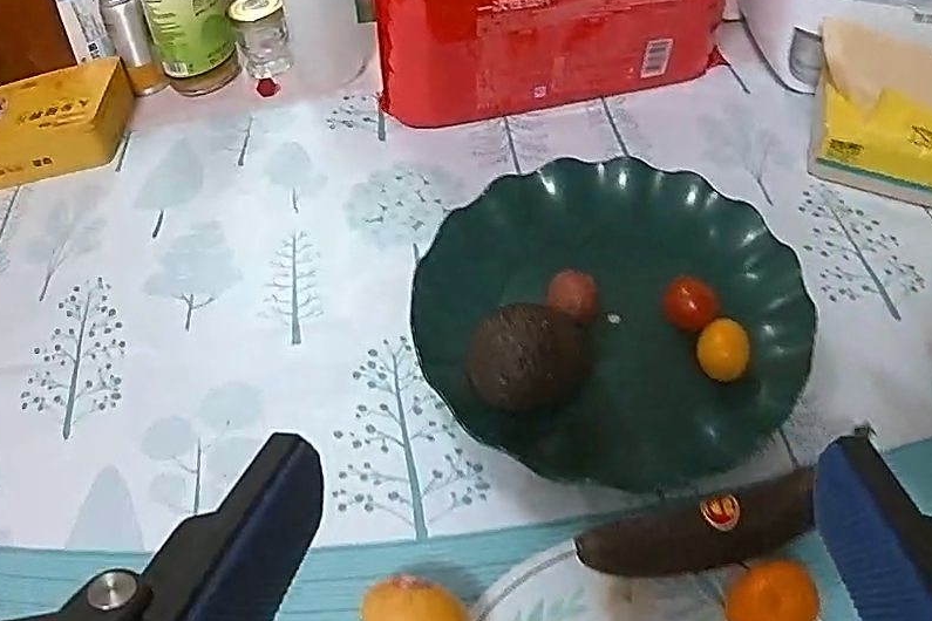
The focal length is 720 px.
If the gripper ignored the item closer to the image's top edge, which of the yellow tissue pack or the dark brown banana would it pick?
=> the dark brown banana
Sweeping the avocado closer to the small yellow fruit located at column 722, row 346: fingers go on which side of the avocado, right or left, in the camera view?
=> left
Tapping the cherry tomato located at column 691, row 299 on its left edge sends it which way, away from the centre or toward the centre of the image?
=> away from the centre
If a sonar at the camera pinged, whose echo would come back first, the dark brown banana or the yellow tissue pack?
=> the dark brown banana
Which image direction, right or left, takes a centred tool toward the cherry tomato located at column 691, row 299?
=> right
In a top-to-bottom list of what's in the photo, would the small reddish fruit located at column 570, row 292 be placed after the dark brown banana?
=> no
